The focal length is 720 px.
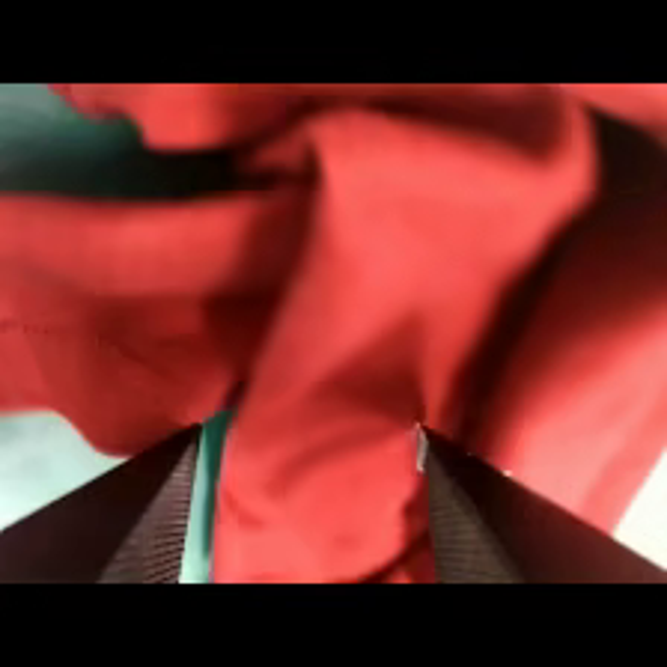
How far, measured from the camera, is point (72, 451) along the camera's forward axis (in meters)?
0.169

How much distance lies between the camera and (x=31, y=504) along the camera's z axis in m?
0.166

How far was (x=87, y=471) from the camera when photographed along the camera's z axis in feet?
0.564

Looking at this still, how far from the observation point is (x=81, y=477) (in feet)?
0.563

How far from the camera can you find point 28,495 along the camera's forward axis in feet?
0.542

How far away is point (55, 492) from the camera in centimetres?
16.9
